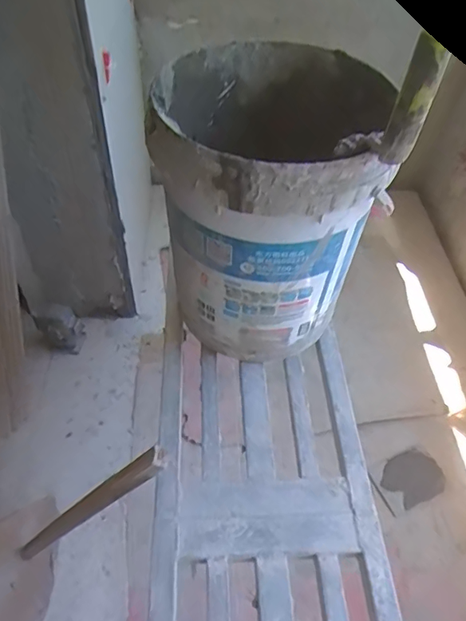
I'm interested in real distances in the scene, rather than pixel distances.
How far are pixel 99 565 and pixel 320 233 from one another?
96.6cm

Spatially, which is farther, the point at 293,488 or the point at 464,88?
the point at 464,88

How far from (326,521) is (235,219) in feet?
1.29

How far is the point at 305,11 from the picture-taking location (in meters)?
1.62

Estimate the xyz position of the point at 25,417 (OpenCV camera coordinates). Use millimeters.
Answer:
(-555, 284, 1290)

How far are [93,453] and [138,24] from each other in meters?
1.39

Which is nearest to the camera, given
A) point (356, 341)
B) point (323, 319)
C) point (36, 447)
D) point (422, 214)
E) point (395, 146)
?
point (395, 146)

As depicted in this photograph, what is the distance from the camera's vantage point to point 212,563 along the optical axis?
57.6 cm

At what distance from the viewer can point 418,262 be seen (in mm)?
1800

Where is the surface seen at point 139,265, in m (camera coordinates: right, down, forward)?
(-0.335, -0.161, 1.726)

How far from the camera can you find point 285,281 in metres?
0.61

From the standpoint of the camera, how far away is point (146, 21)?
1.59 metres

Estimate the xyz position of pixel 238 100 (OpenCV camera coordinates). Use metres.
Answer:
(0.008, -0.308, 0.708)

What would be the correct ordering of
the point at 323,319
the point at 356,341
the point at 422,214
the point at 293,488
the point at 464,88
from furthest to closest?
the point at 422,214 → the point at 464,88 → the point at 356,341 → the point at 323,319 → the point at 293,488

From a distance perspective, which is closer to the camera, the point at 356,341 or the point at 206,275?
the point at 206,275

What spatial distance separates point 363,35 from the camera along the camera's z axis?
5.473 ft

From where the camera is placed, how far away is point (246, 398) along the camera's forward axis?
0.73 metres

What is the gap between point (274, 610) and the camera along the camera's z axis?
551mm

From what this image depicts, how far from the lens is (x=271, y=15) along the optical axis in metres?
1.60

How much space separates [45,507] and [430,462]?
1.00 metres

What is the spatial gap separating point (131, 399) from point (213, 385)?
73.6 cm

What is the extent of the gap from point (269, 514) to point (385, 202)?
413 mm

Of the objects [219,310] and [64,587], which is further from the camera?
[64,587]
